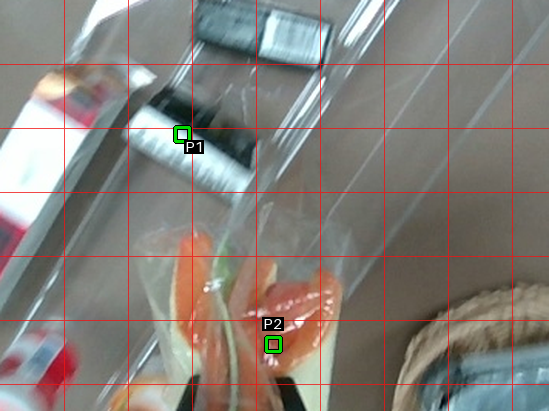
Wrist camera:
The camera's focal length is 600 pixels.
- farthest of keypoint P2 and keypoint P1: keypoint P1
